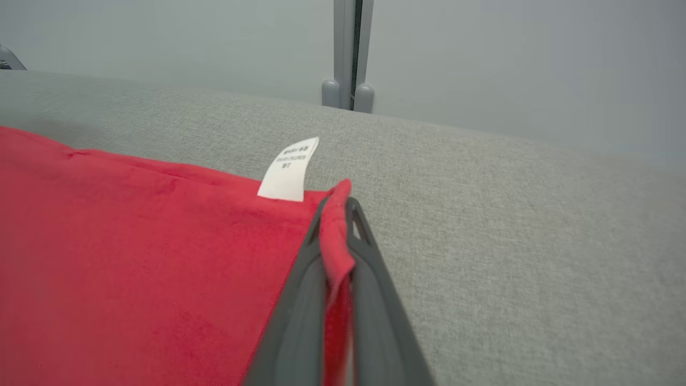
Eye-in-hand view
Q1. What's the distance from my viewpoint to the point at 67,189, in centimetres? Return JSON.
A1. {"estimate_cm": 17.9}

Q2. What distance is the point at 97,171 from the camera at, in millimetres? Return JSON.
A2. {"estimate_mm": 182}

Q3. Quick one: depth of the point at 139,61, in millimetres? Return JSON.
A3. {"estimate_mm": 597}

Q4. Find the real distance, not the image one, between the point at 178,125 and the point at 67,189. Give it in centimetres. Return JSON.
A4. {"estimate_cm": 9.6}

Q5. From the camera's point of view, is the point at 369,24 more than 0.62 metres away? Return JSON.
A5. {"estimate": false}

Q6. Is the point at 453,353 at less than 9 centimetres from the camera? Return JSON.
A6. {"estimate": false}

